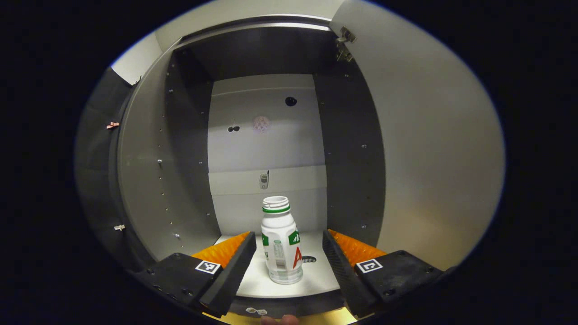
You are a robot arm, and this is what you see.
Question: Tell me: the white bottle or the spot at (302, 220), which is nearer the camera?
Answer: The white bottle.

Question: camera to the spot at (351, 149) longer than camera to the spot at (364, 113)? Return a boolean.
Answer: True

